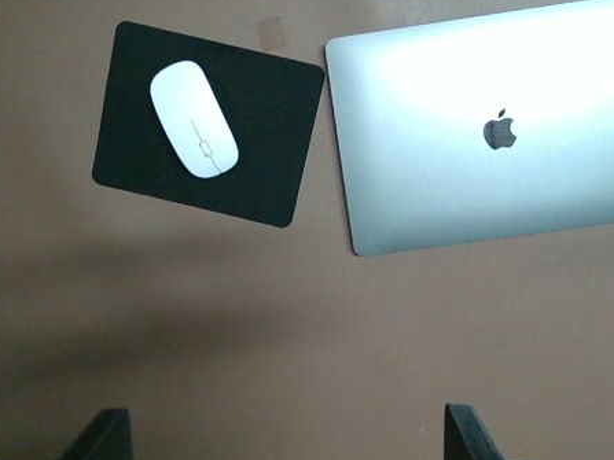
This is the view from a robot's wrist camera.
How much more depth does point (199, 392) have than point (414, 61)?
[A] 9 cm [B] 25 cm [C] 15 cm [D] 41 cm
A
Along the viewing direction, how far away is point (606, 199)?
[A] 33 cm [B] 50 cm [C] 77 cm
B
Is point (282, 409) less than 29 cm away from where the picture was taken?
[A] Yes [B] No
B
